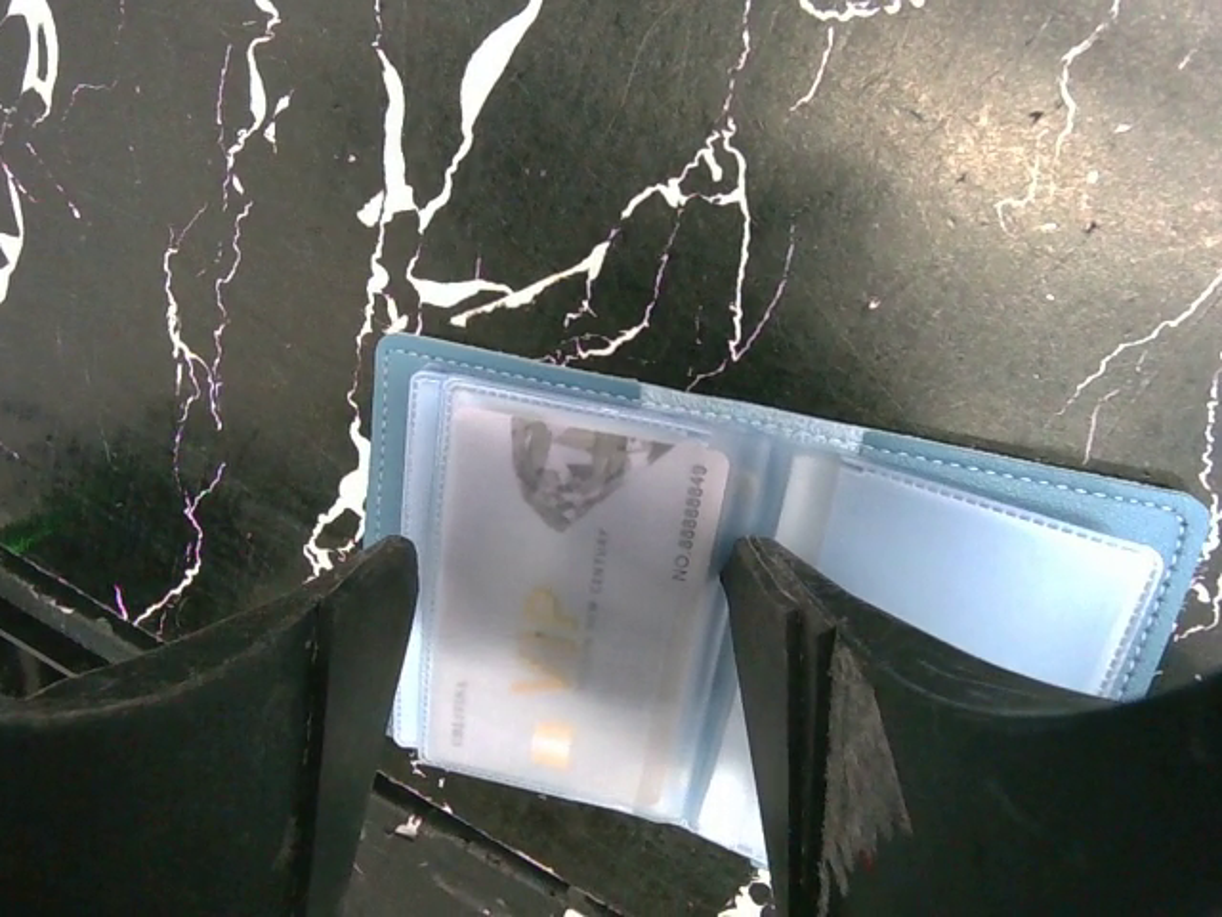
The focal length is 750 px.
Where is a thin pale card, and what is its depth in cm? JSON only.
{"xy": [579, 516], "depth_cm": 15.2}
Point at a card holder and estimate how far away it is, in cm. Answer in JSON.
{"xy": [1051, 572], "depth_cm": 13.4}
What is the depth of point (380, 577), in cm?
12.3
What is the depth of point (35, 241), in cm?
17.6
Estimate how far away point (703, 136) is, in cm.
13.2
